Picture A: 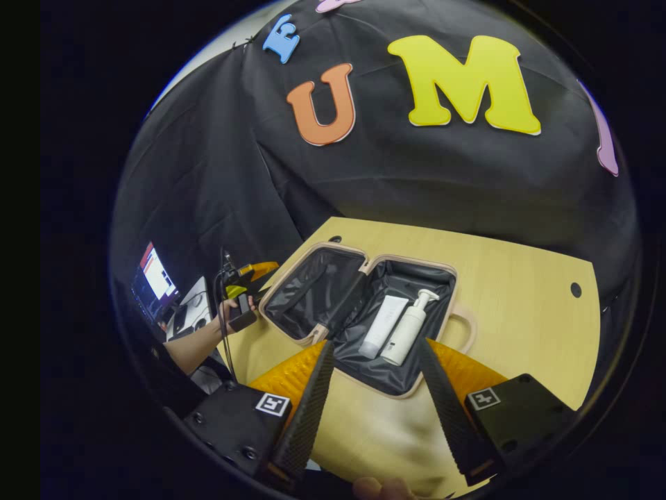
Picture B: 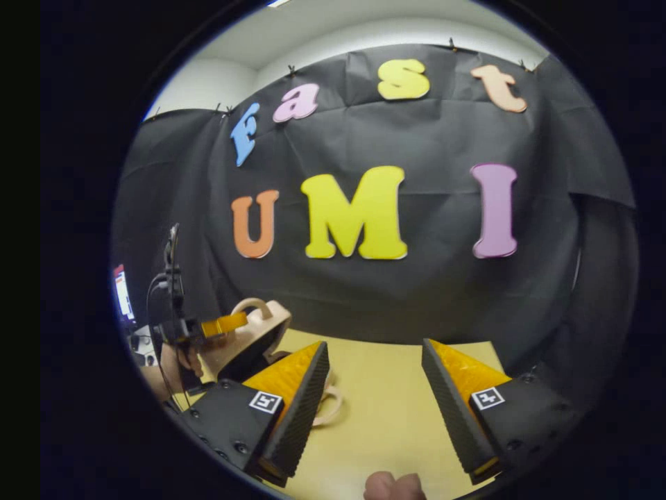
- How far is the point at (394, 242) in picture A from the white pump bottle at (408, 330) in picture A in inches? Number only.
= 14.7
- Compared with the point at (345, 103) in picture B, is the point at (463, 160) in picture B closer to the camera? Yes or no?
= yes
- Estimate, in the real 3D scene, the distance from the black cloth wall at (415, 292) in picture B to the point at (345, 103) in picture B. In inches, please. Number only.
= 33.7
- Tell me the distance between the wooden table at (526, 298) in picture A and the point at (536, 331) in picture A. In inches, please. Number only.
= 4.1
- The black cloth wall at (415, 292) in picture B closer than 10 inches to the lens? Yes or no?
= no
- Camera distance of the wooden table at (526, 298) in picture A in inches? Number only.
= 15.1
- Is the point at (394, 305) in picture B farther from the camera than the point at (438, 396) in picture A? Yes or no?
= yes
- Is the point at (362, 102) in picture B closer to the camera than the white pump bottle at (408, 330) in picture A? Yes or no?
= no
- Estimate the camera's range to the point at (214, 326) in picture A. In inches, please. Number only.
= 17.6
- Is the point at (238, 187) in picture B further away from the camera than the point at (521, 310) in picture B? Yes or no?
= yes
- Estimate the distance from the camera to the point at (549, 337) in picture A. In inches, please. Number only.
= 11.1
